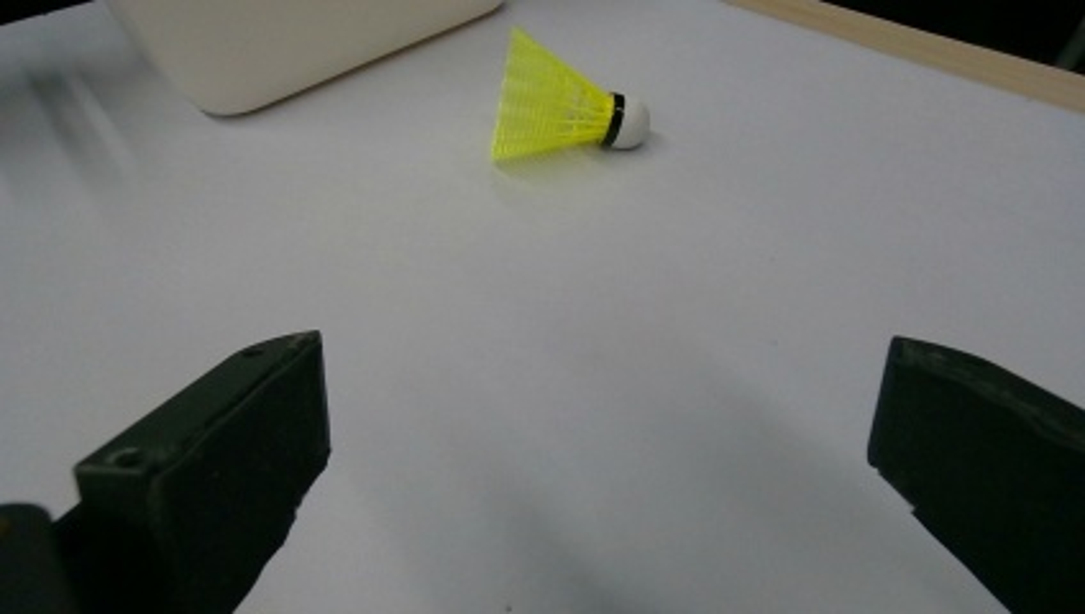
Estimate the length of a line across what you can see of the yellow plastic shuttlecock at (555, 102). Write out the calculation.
Actual size ≈ 7.7 cm
Opposite edges: (503, 93), (649, 119)
Apparent size = √((649 − 503)² + (119 − 93)²) = 148 px
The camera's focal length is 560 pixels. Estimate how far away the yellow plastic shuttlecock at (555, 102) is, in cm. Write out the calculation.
Depth = focal length × actual size / apparent size = 560 × 7.7 / 148 = 29.1 cm
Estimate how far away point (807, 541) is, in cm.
16.2
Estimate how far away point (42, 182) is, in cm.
30.8
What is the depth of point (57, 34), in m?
0.434
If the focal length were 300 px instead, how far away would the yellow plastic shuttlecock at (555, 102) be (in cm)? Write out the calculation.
Depth = focal length × actual size / apparent size = 300 × 7.7 / 148 = 15.6 cm
